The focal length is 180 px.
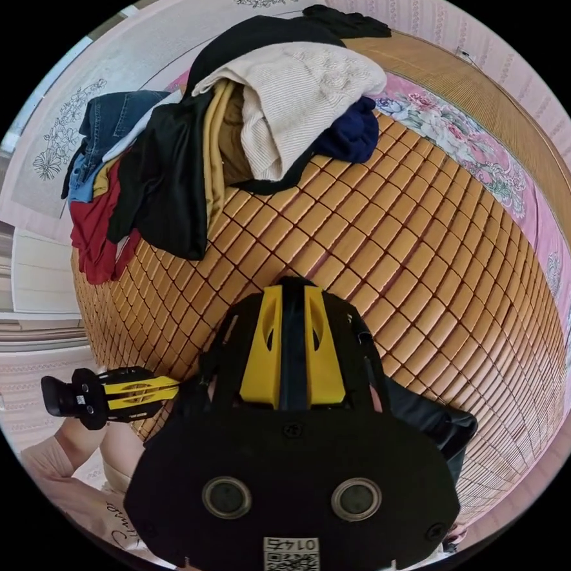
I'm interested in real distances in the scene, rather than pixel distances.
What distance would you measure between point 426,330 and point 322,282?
112 mm

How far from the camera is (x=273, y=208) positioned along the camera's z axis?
0.595ft

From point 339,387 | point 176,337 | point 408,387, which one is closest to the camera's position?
point 339,387

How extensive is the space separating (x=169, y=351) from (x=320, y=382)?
231 mm

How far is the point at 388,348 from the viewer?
0.14 m

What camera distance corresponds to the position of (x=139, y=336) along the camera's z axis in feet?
0.74

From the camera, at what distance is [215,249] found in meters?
0.19

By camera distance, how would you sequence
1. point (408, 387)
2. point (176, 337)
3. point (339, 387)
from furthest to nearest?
point (176, 337), point (408, 387), point (339, 387)

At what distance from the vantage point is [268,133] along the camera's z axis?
0.420 ft

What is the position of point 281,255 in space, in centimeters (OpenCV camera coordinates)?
(-0.4, -3.0, 17.5)

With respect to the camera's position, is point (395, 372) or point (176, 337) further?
point (176, 337)

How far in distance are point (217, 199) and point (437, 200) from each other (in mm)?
247

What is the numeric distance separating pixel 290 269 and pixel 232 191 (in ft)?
0.40

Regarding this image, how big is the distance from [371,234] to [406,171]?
95mm

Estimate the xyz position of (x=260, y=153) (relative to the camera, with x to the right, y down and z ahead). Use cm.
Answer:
(-2.4, -12.1, 14.0)

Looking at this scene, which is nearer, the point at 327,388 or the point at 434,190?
the point at 327,388

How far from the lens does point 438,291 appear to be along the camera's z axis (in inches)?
5.34

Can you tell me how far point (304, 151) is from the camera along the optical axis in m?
0.15

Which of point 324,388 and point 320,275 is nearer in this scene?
point 324,388

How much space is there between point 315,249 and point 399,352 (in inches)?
5.05

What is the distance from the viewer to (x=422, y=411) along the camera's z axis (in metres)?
0.13

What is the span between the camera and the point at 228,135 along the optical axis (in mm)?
141

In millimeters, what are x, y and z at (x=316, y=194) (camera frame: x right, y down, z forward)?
(31, -95, 172)
